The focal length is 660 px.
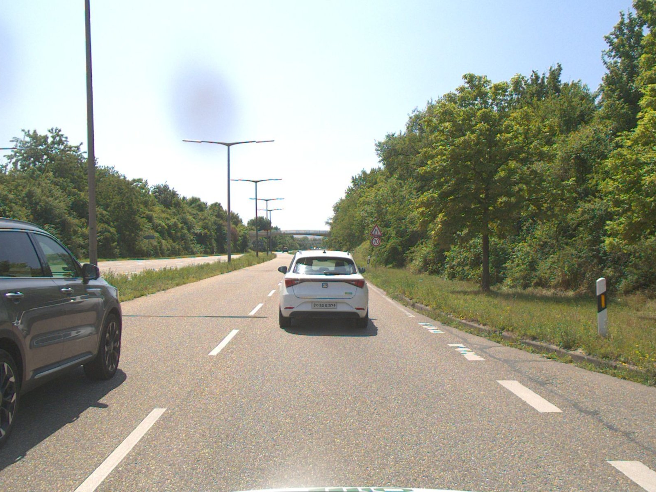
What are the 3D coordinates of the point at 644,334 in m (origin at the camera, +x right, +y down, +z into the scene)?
(4.45, 1.19, 9.33)

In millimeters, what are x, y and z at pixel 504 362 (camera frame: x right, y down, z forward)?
(2433, 1533, 9151)

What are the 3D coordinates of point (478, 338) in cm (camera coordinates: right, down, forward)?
(264, 155, 1165)

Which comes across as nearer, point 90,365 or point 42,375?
point 42,375

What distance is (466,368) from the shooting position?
869 centimetres

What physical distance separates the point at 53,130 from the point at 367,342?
3064 inches

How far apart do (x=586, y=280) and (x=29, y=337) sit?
20221mm

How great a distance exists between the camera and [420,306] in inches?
667

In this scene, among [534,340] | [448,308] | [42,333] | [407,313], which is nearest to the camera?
[42,333]

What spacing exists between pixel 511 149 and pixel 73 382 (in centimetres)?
1642

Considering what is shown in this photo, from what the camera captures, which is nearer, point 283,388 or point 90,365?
point 90,365

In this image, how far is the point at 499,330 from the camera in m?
11.7

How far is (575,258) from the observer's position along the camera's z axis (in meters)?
23.0

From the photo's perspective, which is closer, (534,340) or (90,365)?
(90,365)

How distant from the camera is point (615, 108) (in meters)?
25.6

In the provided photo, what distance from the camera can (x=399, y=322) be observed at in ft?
46.0

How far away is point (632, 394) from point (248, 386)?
417 centimetres

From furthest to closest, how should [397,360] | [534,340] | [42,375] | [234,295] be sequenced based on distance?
1. [234,295]
2. [534,340]
3. [397,360]
4. [42,375]

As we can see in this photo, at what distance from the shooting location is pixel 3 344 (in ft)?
16.5

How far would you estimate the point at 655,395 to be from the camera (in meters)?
7.10

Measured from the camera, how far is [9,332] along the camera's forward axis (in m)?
5.08

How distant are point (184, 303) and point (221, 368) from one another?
33.8 feet

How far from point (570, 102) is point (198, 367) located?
3681 centimetres
